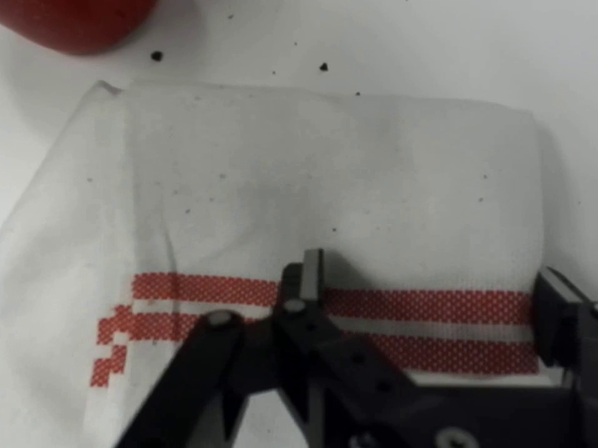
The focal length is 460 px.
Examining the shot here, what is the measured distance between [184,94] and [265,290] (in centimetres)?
7.6

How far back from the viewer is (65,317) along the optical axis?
0.573 ft

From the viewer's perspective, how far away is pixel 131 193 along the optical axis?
167 millimetres

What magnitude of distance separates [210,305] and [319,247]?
42 mm

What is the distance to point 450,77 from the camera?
180mm

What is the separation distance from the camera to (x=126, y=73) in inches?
8.21

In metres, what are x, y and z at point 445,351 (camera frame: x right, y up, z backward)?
(0.044, -0.038, -0.134)

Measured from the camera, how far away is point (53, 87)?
0.21 metres

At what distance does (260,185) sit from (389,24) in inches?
3.53

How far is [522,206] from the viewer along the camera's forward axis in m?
0.14

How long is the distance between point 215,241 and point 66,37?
106mm

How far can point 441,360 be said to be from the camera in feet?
0.44

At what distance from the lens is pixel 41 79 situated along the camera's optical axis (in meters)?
0.22

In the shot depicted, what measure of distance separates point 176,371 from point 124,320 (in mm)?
76

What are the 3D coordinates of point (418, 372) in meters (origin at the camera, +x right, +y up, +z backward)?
(0.036, -0.045, -0.135)

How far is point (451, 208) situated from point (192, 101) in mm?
97

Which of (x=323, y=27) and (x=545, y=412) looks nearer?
(x=545, y=412)

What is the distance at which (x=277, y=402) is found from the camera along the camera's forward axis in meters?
0.16

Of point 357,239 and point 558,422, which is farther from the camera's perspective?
point 357,239

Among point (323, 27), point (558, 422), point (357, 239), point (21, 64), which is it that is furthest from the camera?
point (21, 64)

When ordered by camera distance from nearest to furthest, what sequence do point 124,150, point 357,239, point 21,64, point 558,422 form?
point 558,422, point 357,239, point 124,150, point 21,64

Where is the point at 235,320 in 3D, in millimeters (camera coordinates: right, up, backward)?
(-16, -24, -114)

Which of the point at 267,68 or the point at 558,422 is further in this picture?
the point at 267,68
